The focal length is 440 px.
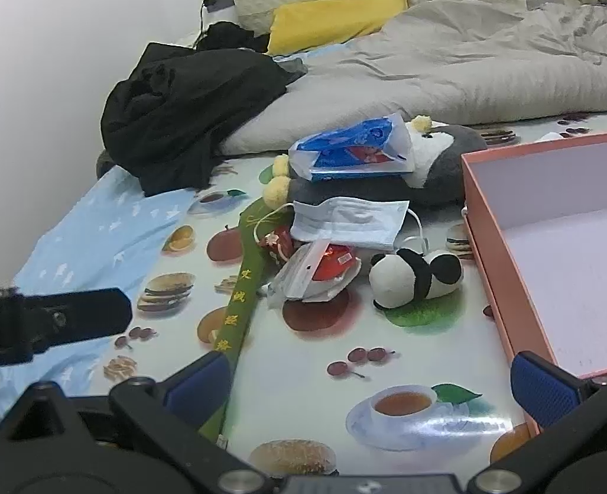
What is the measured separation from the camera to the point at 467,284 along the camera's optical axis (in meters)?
0.487

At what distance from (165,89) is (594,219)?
0.874 metres

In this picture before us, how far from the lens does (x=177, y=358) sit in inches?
20.59

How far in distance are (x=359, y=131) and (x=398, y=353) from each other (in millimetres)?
279

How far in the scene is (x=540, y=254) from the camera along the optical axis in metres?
0.486

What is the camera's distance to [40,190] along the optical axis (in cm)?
138.9

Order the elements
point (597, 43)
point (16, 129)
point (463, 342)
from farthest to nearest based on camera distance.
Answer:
point (16, 129)
point (597, 43)
point (463, 342)

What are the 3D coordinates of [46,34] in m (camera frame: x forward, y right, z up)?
(1.338, -1.027, 0.802)

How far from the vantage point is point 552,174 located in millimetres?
491

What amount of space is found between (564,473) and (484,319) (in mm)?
422

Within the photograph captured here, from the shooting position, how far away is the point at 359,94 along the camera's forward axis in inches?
35.89

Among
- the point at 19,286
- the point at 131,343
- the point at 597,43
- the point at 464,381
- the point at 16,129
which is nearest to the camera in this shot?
the point at 464,381

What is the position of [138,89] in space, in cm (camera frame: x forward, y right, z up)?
(93.3, -39.5, 36.2)

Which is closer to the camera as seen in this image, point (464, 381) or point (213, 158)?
point (464, 381)

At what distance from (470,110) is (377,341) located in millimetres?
526

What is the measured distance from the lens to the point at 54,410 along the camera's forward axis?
75 millimetres

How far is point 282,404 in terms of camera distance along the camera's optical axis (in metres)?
0.431

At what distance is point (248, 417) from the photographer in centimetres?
42.9

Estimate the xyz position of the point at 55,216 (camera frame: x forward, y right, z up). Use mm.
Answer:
(1462, -941, 112)

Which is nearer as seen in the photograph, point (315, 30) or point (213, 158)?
point (213, 158)

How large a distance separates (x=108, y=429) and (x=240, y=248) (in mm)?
609

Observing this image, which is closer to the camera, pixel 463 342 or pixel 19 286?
pixel 463 342

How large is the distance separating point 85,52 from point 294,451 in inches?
71.35
